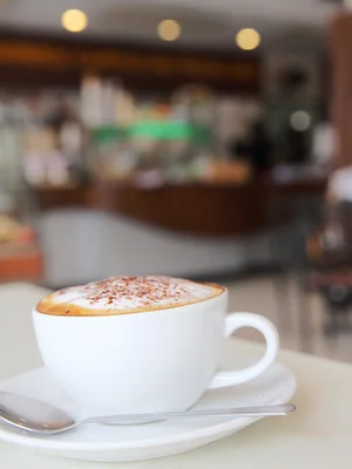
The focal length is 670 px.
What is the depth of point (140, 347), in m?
0.503
